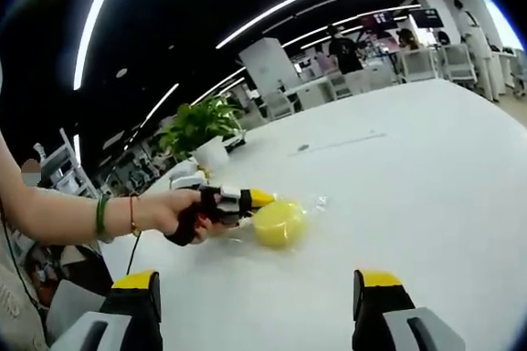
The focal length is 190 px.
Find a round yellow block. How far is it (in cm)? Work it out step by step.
Pixel: (279, 223)
Edges: (255, 230), (304, 217)
Apparent size = sqrt((304 - 255)**2 + (230 - 217)**2) = 51 px
Physical size ~ 7.6 cm
Depth = focal length * physical size / apparent size = 190 * 7.6 / 51 = 28.3 cm
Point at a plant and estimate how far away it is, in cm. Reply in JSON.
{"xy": [206, 119], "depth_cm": 75.6}
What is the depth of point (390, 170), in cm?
27.9
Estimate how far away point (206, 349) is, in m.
0.17
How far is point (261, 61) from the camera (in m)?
4.69
